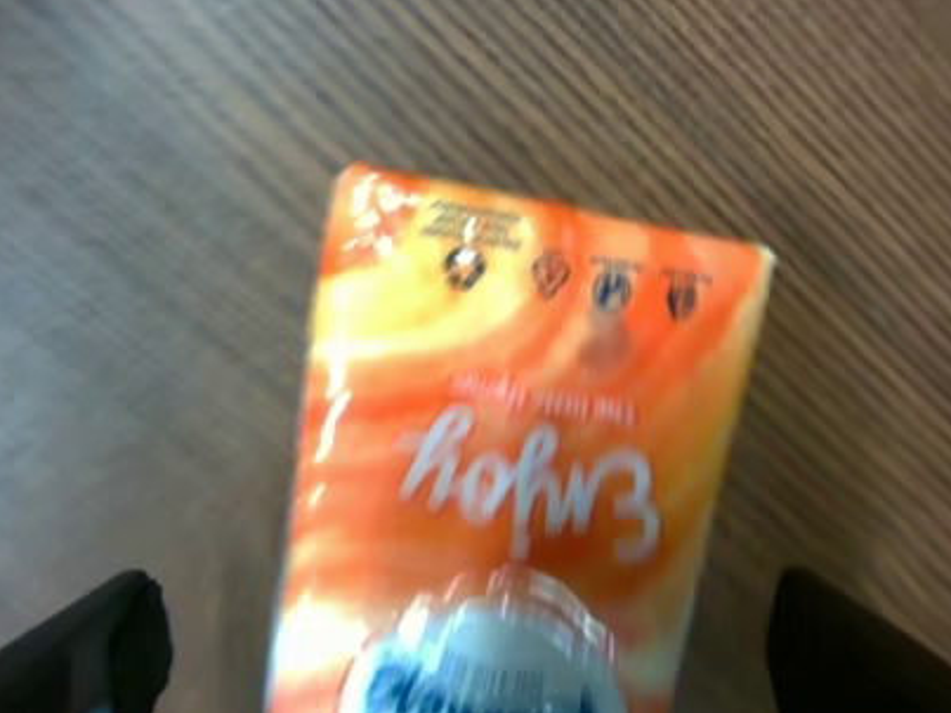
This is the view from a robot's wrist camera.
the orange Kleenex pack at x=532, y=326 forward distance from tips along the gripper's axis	1 centimeter
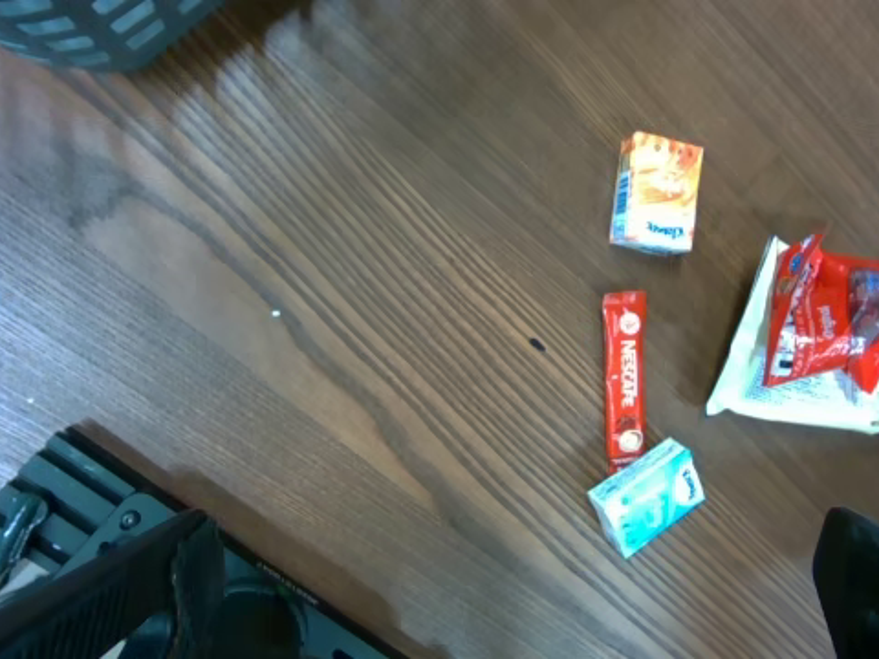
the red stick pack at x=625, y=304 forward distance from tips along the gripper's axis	31 centimeters
